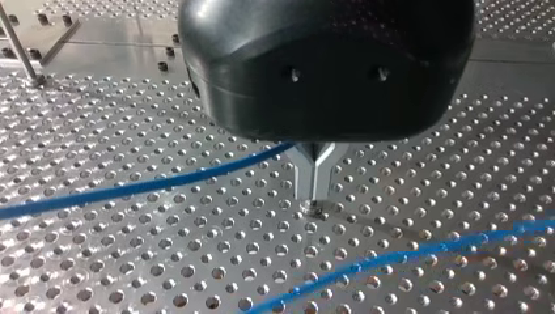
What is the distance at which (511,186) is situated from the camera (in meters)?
0.315

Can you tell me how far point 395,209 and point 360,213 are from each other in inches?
1.09

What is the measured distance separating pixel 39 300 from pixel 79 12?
399 mm

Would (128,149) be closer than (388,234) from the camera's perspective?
No

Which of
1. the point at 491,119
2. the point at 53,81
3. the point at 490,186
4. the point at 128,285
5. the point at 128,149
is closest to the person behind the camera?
the point at 128,285

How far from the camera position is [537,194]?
31.0 cm

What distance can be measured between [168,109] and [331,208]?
186mm

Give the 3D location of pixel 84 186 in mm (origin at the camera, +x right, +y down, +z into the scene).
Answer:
(-152, 16, 310)

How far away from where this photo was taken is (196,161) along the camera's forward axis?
330 millimetres

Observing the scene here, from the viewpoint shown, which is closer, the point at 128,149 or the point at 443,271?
the point at 443,271

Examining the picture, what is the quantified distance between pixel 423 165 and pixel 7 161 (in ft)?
1.132

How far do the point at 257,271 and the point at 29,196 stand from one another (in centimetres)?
18.5

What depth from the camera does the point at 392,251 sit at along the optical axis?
0.272 meters

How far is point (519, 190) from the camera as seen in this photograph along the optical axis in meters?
0.312

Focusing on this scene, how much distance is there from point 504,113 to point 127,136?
34.9 cm

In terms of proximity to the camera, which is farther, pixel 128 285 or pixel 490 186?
pixel 490 186

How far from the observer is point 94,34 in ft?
1.548

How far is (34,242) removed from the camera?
0.274 metres

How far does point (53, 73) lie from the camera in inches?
16.35

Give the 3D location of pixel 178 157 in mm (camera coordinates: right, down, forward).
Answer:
(-85, -7, 333)

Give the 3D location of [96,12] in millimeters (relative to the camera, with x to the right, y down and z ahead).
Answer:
(-236, -196, 510)

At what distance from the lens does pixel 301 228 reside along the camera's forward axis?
285mm

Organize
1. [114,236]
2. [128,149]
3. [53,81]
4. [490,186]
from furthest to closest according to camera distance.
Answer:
1. [53,81]
2. [128,149]
3. [490,186]
4. [114,236]
